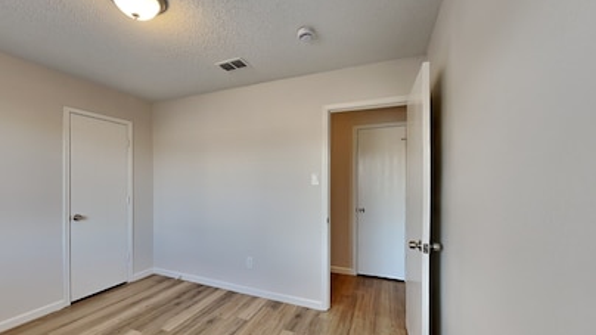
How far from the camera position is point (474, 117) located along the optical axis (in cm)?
114

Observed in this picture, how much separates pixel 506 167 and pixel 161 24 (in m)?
2.05

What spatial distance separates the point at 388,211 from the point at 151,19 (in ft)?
9.89

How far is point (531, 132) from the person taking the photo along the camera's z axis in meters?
0.72

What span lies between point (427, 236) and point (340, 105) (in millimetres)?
1466

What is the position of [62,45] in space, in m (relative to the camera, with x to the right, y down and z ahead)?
(-1.77, -0.89, 2.09)

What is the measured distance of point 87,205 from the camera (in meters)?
2.68

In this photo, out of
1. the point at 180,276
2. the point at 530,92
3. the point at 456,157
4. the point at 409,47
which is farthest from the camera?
the point at 180,276

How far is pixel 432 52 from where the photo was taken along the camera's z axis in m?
2.06

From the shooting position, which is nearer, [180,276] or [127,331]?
[127,331]

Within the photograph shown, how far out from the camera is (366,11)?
1.84 meters

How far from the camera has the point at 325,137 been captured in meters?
2.64

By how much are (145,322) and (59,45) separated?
7.47 feet

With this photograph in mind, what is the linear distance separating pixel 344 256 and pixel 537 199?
312 centimetres

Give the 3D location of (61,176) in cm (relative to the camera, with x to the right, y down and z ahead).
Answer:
(-222, 10, 248)

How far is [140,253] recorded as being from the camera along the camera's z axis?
321 cm

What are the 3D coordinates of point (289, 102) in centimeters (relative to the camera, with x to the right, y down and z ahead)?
(-10, -60, 280)

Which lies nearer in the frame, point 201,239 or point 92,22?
point 92,22

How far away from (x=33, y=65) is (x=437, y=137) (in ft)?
10.7

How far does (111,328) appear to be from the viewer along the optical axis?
2066 mm

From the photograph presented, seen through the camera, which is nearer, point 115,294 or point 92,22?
point 92,22

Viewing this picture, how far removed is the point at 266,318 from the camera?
2323 millimetres

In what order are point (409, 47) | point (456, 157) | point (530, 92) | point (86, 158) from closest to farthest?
point (530, 92), point (456, 157), point (409, 47), point (86, 158)
